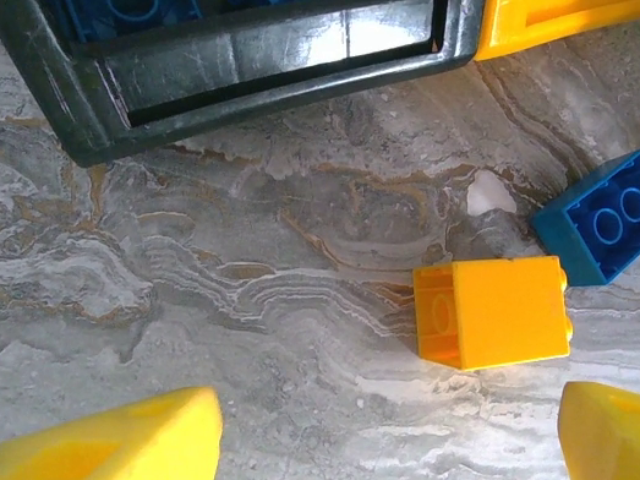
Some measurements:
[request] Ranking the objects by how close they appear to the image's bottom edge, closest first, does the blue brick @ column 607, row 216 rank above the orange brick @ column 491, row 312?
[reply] No
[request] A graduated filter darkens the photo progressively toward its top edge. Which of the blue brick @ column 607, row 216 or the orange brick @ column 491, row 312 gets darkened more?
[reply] The blue brick
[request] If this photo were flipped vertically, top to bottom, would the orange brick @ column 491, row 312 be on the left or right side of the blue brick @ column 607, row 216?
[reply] Left
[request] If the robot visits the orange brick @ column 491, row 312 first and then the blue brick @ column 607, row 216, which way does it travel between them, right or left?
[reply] Right
